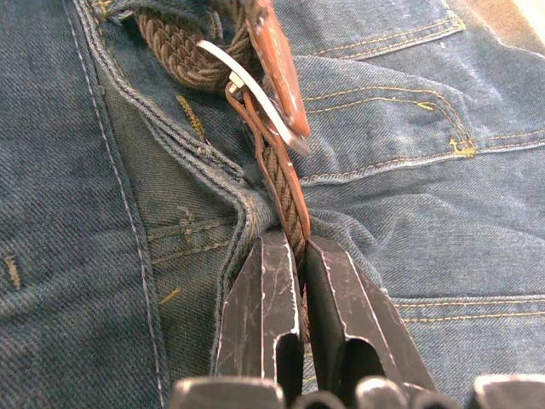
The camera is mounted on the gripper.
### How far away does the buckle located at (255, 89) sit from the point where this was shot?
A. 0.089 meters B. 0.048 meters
A

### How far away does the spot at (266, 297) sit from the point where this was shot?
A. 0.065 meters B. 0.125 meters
A

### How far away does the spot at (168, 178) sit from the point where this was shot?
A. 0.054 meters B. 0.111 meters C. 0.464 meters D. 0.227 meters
B

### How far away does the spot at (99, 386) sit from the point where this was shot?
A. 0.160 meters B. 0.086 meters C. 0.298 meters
B

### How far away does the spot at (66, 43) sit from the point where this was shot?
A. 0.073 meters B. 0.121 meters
B

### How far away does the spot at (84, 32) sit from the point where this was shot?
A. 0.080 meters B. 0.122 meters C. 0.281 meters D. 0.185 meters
B

